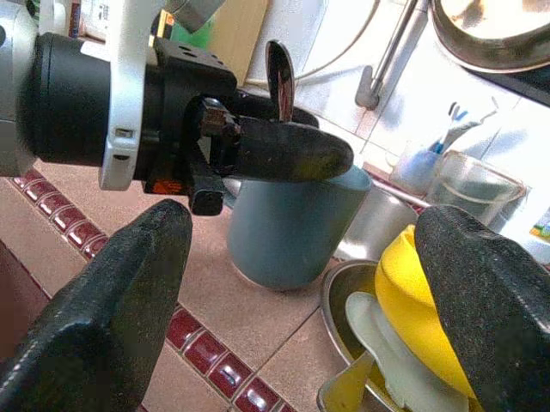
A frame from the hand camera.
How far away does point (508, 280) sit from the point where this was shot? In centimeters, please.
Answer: around 6.3 centimeters
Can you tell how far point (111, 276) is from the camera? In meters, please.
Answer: around 0.062 meters
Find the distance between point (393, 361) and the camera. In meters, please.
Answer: around 0.193 meters
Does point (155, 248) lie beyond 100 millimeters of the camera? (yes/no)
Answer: no
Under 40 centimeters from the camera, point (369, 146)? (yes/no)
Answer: no
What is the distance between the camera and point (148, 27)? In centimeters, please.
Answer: around 10.9 centimeters
